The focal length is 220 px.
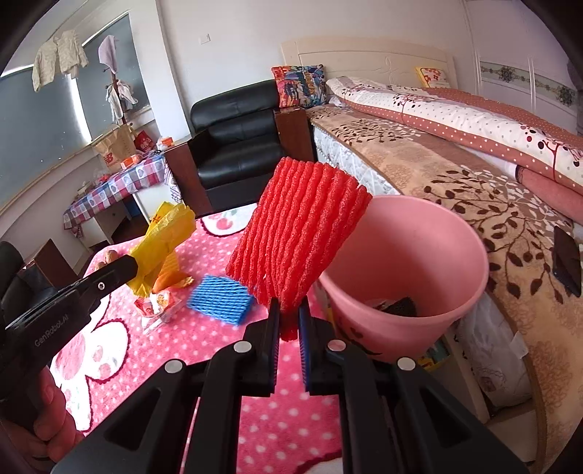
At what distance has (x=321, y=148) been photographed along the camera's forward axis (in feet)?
3.75

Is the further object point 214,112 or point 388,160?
point 214,112

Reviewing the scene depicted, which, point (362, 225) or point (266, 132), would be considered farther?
point (266, 132)

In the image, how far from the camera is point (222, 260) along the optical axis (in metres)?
0.33

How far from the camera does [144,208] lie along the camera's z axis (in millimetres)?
1432

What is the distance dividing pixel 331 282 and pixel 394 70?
6.921ft

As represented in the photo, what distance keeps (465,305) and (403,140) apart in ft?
1.89

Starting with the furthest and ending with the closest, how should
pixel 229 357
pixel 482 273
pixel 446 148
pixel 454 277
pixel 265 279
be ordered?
1. pixel 446 148
2. pixel 454 277
3. pixel 482 273
4. pixel 265 279
5. pixel 229 357

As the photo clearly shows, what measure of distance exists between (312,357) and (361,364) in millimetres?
18

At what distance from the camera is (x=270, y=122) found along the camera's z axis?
1.46m

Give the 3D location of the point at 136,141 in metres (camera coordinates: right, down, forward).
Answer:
(-1.393, -0.964, 1.526)

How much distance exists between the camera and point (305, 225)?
0.11 metres

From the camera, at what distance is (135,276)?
0.14m

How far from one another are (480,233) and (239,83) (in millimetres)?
1930

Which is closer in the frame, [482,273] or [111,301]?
[482,273]

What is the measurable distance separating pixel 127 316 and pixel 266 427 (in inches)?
10.66

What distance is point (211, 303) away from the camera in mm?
258

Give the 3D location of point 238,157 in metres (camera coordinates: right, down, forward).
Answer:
(-0.308, -0.546, 1.259)

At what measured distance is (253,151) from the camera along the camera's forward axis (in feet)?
4.13

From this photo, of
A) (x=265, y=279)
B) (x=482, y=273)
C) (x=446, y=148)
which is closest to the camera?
(x=265, y=279)

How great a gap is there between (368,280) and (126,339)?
40.3 cm

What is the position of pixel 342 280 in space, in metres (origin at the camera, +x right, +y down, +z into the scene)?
(0.078, 0.049, 0.326)

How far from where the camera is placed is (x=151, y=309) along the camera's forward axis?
0.26 meters
